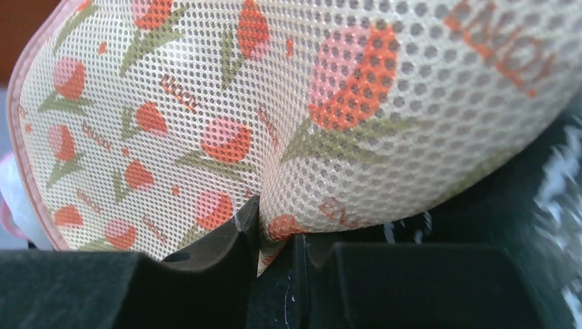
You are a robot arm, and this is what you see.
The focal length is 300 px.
Q: With the spot at (x=477, y=83) as zero, what's the depth of the spot at (x=64, y=171)?
A: 4.8 inches
